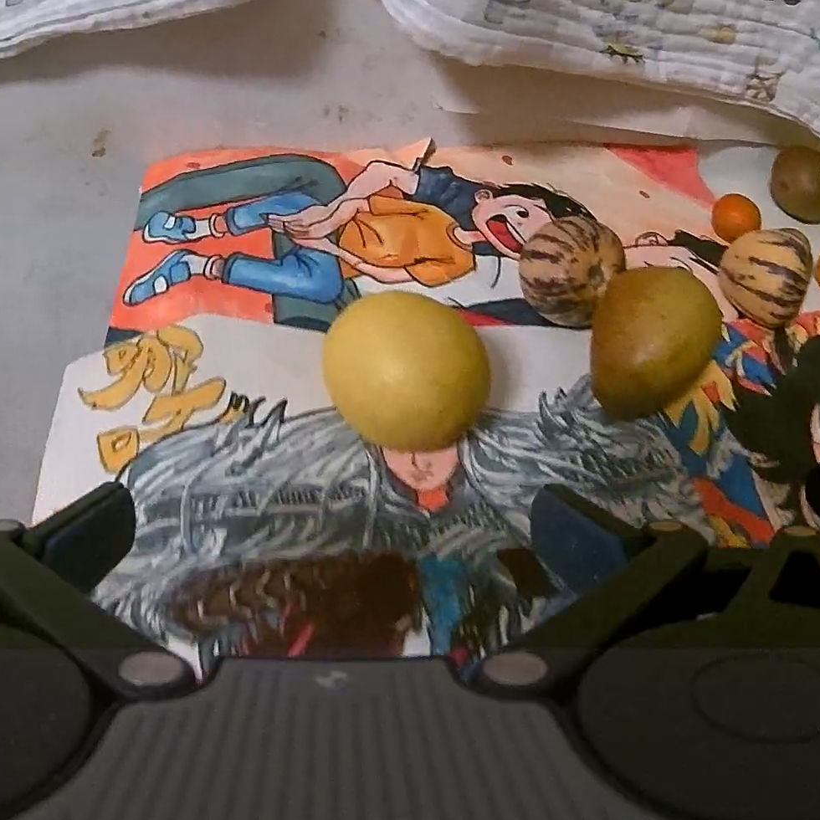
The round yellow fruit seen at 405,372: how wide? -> 0.062 m
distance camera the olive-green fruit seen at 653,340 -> 0.219 m
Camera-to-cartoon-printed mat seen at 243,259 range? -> 0.303 m
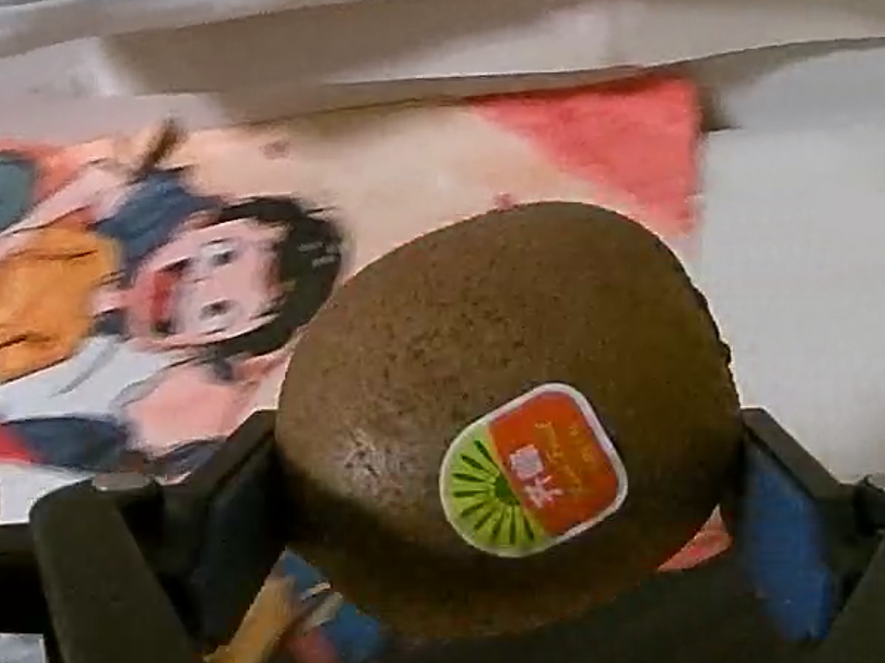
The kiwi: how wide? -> 0.053 m
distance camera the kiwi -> 0.117 m
